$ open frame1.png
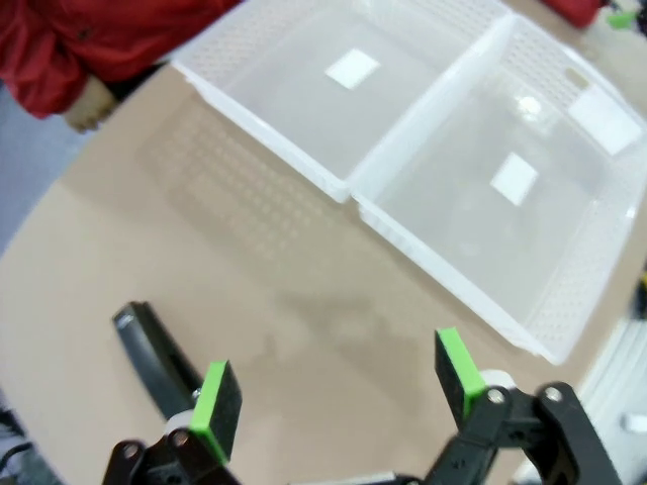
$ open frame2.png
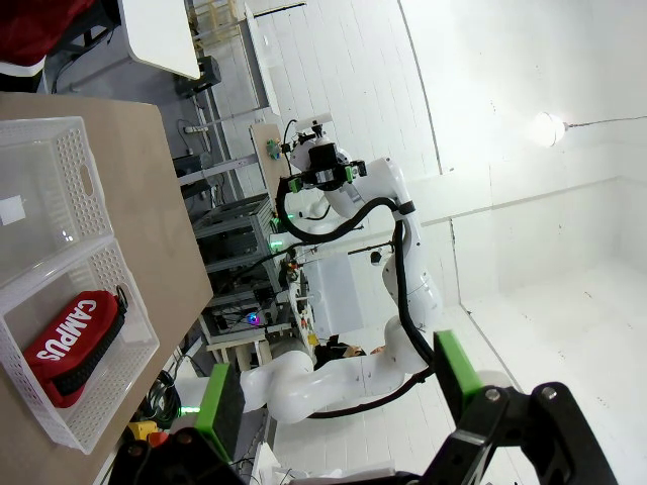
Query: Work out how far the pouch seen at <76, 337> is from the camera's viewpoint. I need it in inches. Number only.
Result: 16.6
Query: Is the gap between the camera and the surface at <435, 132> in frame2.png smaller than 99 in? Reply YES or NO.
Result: NO
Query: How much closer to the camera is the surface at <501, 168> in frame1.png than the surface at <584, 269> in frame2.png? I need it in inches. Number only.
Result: 174.7
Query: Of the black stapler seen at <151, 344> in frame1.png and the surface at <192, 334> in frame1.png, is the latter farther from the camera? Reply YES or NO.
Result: YES
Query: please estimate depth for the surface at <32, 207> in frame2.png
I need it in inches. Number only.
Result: 16.9
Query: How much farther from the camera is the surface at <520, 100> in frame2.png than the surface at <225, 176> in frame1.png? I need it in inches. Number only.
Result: 145.1
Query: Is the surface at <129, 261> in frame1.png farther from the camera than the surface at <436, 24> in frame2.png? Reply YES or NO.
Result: NO
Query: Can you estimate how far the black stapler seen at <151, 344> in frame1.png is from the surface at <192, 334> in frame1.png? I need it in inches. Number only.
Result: 1.9
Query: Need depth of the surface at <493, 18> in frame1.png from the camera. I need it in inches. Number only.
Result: 12.5
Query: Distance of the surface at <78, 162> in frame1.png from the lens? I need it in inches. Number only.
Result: 14.0
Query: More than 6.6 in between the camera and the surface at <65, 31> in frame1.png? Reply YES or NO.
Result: YES
